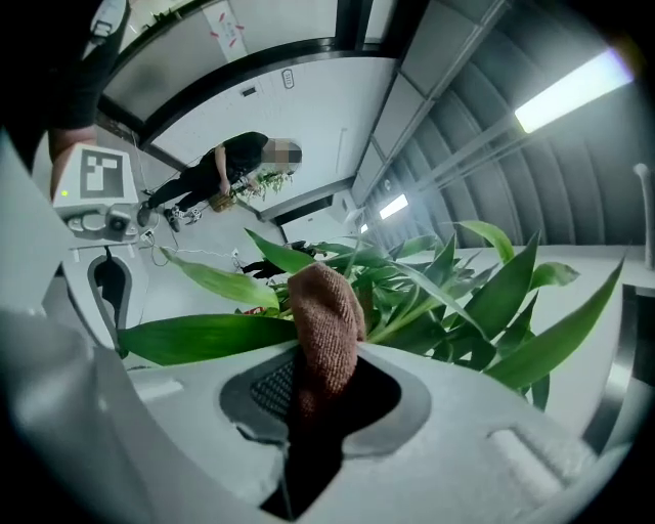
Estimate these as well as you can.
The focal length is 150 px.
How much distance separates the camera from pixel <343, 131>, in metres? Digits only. 2.308
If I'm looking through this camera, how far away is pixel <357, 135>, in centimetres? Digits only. 252.7
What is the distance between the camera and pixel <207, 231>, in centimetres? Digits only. 201.4
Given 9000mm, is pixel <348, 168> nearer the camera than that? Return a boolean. True
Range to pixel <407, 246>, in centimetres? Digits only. 34.3
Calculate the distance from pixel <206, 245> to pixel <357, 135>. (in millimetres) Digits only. 3336
